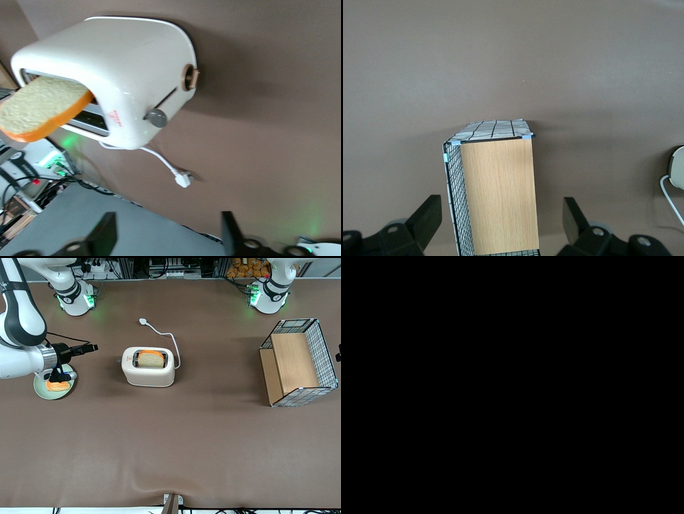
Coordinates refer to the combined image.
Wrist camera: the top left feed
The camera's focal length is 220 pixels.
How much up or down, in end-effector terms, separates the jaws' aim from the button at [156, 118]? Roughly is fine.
63 mm up
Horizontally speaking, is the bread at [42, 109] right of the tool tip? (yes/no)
no
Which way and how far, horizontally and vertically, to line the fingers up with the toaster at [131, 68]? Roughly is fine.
49 mm to the left / 117 mm up
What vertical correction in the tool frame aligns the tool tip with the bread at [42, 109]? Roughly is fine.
73 mm up
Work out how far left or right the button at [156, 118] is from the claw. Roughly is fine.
23 mm to the left
